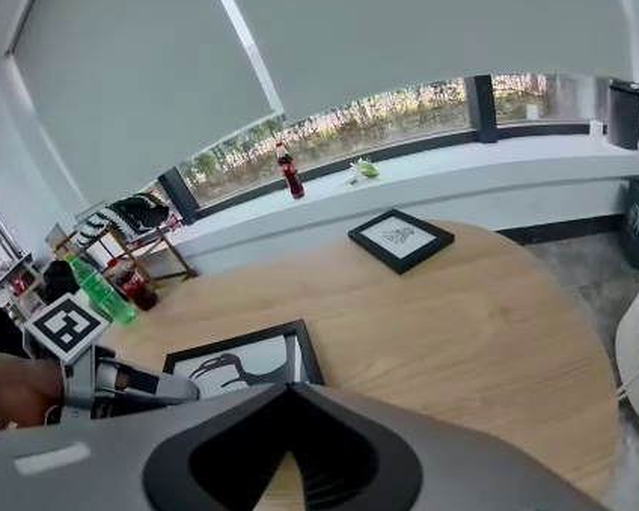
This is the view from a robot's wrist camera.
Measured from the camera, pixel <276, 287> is 39.5 cm away.
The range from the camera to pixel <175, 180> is 123.6 cm.
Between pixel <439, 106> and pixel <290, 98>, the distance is 68.0 cm.
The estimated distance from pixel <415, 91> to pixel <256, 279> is 108.7 cm.
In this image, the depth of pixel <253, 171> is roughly 125.2 cm.
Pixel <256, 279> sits 43.7 cm from the camera.
